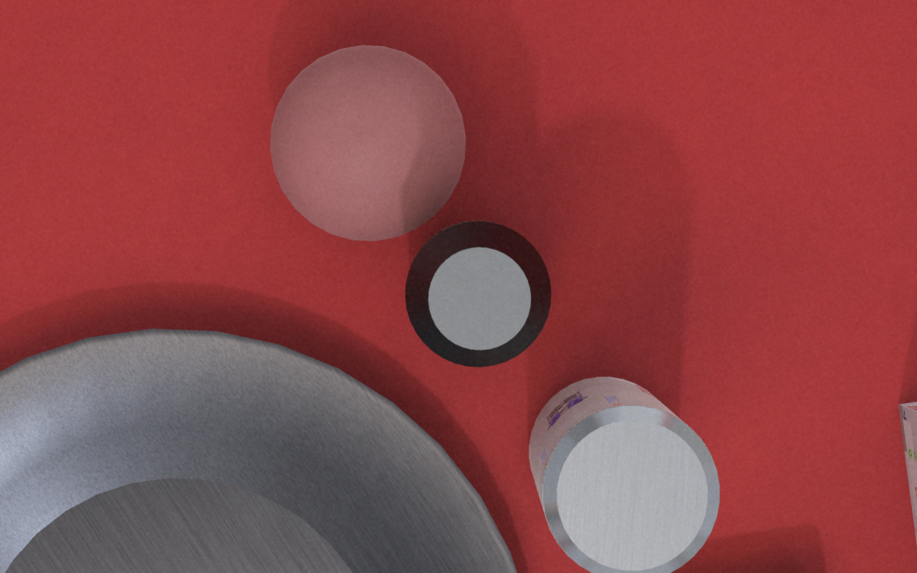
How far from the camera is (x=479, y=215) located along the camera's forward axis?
2.601 ft

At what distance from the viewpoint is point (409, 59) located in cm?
74.6

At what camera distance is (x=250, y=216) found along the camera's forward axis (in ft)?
2.601

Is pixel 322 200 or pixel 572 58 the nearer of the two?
pixel 322 200

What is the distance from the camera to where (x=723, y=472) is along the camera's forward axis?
79.5 centimetres

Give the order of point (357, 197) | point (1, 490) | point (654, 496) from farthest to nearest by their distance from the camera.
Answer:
point (1, 490) > point (357, 197) > point (654, 496)

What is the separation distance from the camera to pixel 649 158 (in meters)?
0.792

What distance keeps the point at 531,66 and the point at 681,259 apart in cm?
8.7

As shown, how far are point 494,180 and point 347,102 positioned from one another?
0.276 feet

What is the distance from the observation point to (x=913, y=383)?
2.607 feet

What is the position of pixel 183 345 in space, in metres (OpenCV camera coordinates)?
(-0.095, 0.021, 0.772)

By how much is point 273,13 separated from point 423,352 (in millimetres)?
132

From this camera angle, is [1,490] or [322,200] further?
[1,490]

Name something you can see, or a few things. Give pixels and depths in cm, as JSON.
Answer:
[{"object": "bottle", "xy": [478, 294], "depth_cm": 65.0}, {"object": "ball", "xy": [367, 142], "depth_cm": 72.5}]

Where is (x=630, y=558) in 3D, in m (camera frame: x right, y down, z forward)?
(0.051, 0.081, 0.662)

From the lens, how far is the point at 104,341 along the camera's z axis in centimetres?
77.1

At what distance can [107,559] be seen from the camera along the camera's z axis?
0.792 m

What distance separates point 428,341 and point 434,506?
10.7cm
